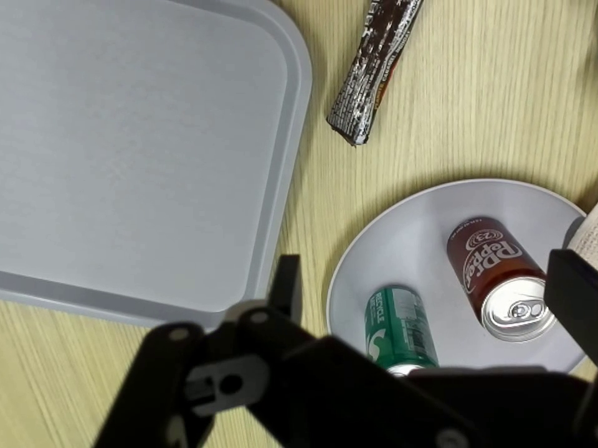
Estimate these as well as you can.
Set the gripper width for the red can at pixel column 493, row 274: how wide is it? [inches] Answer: 2.1 inches
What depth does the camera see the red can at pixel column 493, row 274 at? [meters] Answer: 0.315 meters
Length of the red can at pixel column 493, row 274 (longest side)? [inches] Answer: 4.3 inches
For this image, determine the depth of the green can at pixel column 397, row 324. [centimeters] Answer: 37.1 centimeters
